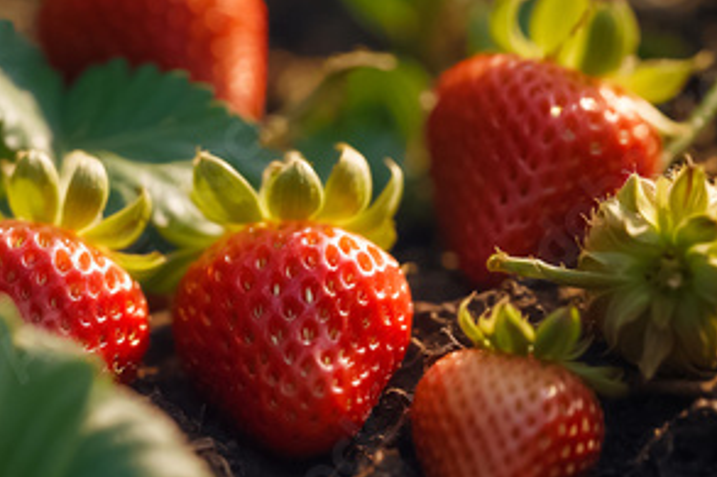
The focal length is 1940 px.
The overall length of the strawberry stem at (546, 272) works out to 0.6 in.
